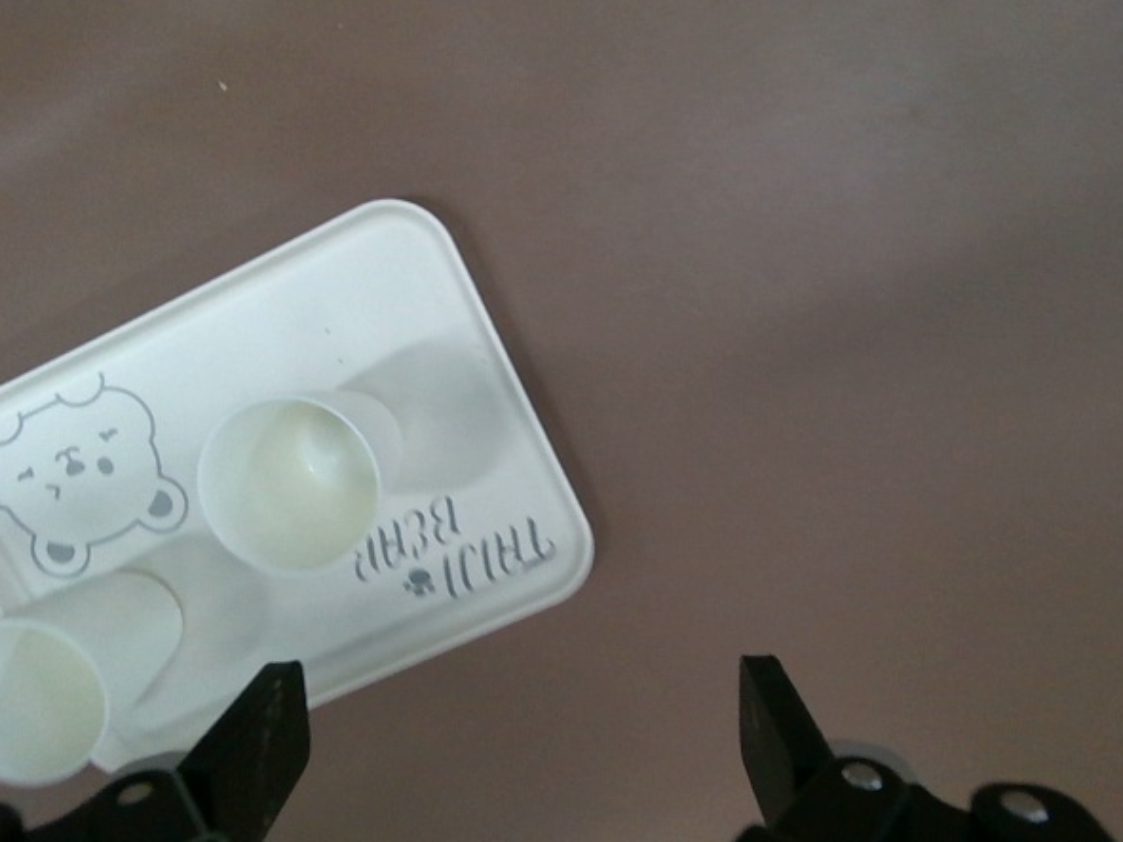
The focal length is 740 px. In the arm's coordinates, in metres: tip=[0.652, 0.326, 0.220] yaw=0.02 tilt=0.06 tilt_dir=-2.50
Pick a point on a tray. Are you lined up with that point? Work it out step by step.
Tray: at (407, 297)
Where the gripper would land: (567, 455)
Offset right in the image ≈ -0.078 m
Offset up in the image ≈ 0.083 m
Image right, in the arm's axes = (cos(yaw), sin(yaw)) = (cos(0.02), sin(0.02)) = (1.000, 0.020)
Image up, in the arm's axes = (-sin(yaw), cos(yaw)) = (-0.020, 1.000)
Move = offset right × image right + offset up × image up = -0.078 × (1.000, 0.020) + 0.083 × (-0.020, 1.000) = (-0.080, 0.081) m
New position = tip + move = (0.652, 0.326) + (-0.080, 0.081) = (0.572, 0.407) m
Distance to move = √((-0.080)² + 0.081²) = 0.114 m
Lined up (within 0.02 m)? 0.114 ≥ 0.02, so no
